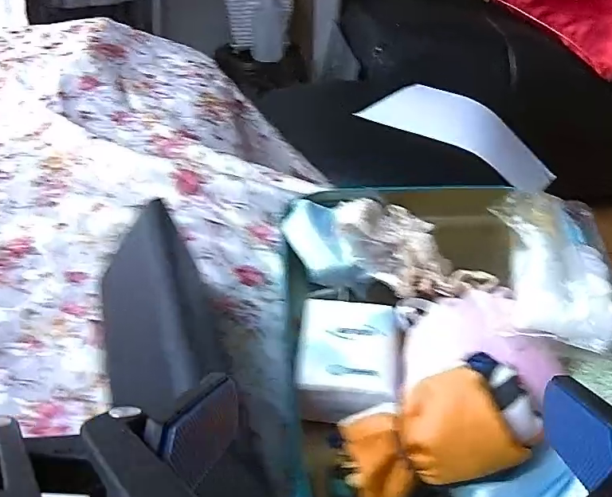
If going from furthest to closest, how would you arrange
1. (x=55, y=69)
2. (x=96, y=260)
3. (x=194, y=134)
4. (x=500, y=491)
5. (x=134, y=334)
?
(x=55, y=69)
(x=194, y=134)
(x=96, y=260)
(x=134, y=334)
(x=500, y=491)

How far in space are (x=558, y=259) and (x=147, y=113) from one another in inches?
15.85

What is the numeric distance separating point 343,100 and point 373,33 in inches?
8.88

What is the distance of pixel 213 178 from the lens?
42.9cm

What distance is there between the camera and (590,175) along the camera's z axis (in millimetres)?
1041

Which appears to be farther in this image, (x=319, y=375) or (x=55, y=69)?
(x=55, y=69)

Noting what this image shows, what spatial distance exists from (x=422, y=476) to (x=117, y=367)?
0.144 m

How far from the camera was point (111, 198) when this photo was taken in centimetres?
41.6

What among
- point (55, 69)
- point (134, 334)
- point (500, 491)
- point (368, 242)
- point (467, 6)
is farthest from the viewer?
point (467, 6)

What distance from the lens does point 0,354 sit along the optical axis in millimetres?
297

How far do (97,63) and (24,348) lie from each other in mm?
382

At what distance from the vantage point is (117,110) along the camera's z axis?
54.5 cm

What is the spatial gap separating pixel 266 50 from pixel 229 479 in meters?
0.985

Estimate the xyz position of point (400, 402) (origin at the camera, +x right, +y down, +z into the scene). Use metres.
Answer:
(0.043, 0.072, 0.268)

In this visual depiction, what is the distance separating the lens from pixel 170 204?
418 mm

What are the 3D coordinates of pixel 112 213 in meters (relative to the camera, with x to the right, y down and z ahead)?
(-0.136, -0.024, 0.401)

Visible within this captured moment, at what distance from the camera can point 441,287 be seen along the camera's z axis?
33.6 cm

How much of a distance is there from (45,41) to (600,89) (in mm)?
878

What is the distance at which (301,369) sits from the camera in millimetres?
283

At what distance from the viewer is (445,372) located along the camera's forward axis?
0.239 m

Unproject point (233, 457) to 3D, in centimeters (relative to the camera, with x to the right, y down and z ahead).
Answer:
(-2.8, 7.6, 20.8)

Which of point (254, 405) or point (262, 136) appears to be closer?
point (254, 405)

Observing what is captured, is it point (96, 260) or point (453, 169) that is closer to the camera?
point (96, 260)
